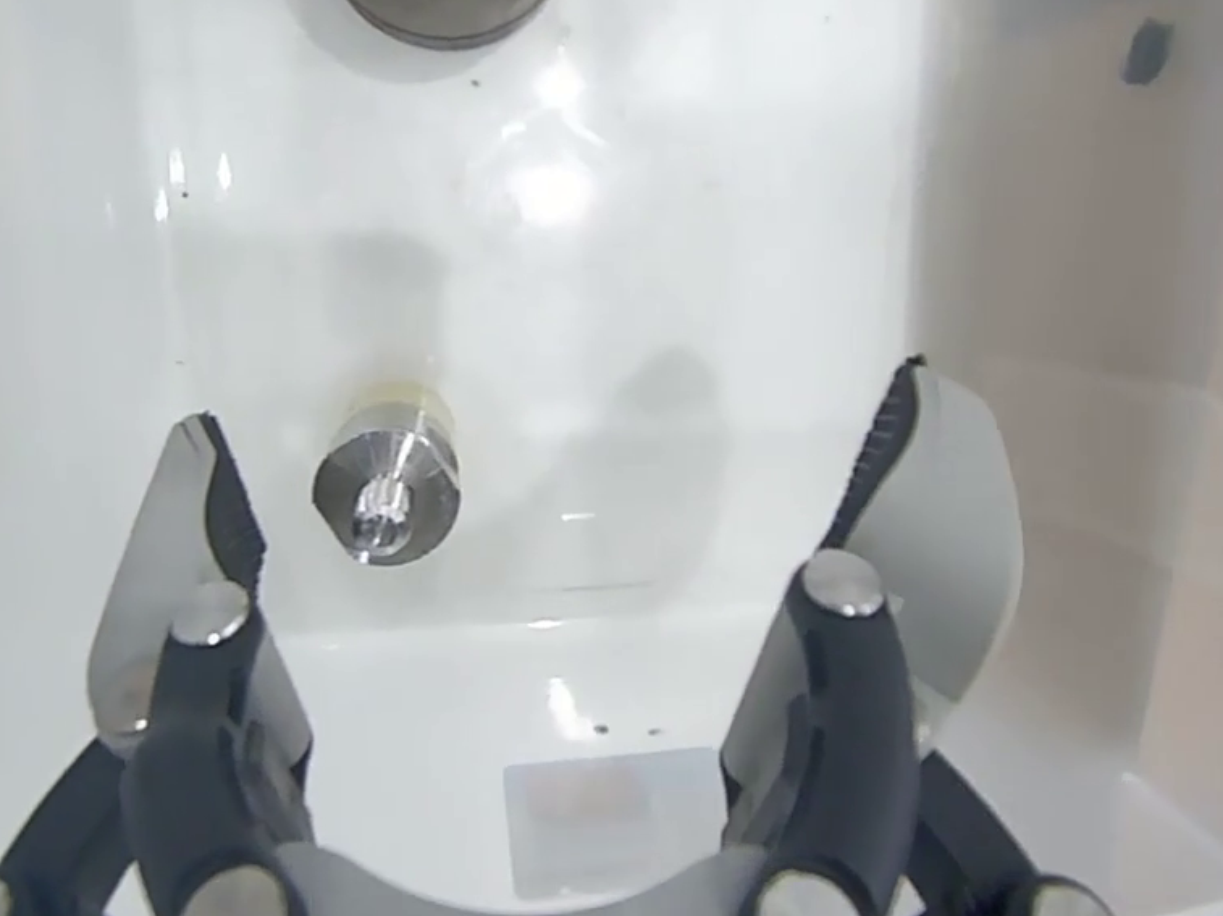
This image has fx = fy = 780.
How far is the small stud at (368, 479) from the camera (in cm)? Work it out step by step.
Actual size ≈ 2.5 cm
Opposite edges: (314, 479), (459, 479)
Size in the image = 459 - 314 = 145 px
Distance = focal length · actual size / size in the image = 780 · 2.5 / 145 = 13.4 cm
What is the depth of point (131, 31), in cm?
15.0
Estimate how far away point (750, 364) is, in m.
0.180
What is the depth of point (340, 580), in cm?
17.9
